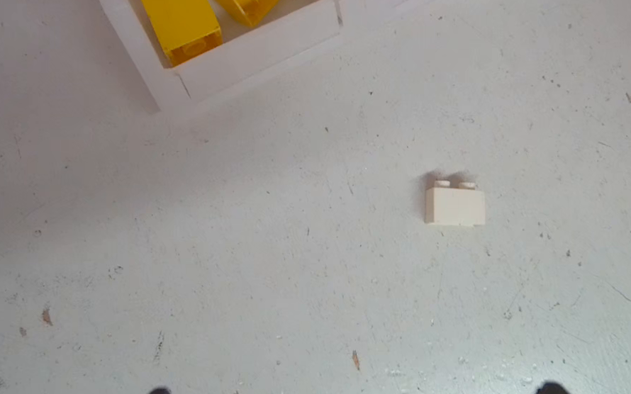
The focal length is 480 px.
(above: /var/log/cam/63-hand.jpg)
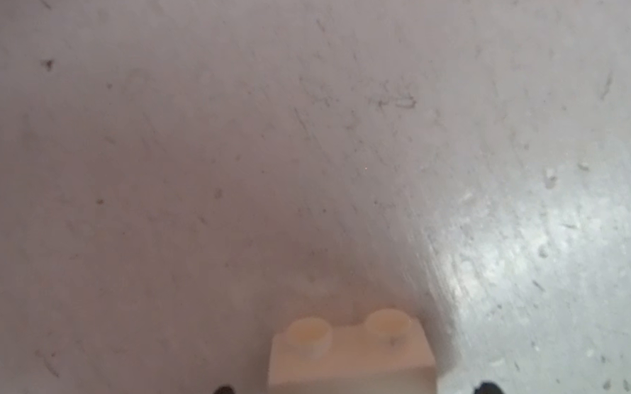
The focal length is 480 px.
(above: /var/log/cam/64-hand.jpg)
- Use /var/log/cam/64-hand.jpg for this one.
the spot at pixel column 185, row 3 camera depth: 86 mm
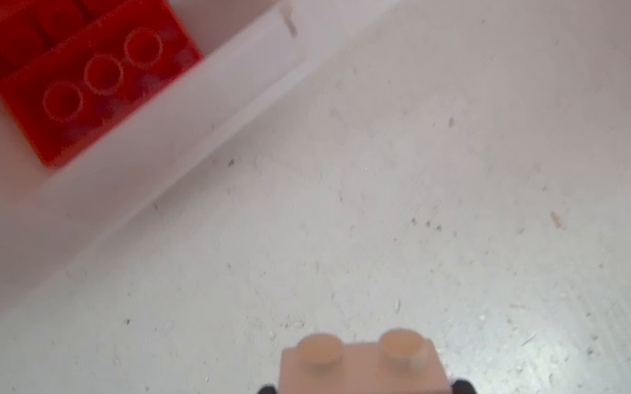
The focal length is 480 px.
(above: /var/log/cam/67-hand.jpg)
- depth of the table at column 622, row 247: 207 mm
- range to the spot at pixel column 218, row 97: 157 mm
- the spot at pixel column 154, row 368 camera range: 201 mm
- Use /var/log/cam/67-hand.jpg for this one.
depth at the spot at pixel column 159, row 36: 170 mm
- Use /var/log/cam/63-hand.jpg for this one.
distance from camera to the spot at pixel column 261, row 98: 287 mm
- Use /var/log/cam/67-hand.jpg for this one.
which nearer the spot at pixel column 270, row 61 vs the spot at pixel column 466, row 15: the spot at pixel column 270, row 61
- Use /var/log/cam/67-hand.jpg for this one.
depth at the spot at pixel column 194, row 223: 199 mm
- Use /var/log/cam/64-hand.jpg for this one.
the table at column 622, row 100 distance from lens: 91 mm
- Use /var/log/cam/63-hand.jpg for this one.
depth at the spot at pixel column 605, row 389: 290 mm
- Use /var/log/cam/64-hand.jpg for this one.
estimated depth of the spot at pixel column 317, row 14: 86 mm
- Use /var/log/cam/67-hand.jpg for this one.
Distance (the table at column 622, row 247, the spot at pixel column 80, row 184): 218 mm
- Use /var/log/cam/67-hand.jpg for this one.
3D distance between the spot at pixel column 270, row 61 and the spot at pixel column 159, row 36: 43 mm
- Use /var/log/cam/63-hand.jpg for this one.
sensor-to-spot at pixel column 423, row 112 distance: 296 mm
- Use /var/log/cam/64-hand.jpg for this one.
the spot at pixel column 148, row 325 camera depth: 106 mm
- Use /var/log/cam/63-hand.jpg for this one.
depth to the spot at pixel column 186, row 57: 264 mm
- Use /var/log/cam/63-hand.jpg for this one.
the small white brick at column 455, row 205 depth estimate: 276 mm
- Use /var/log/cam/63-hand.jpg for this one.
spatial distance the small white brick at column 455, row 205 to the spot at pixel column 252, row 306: 128 mm
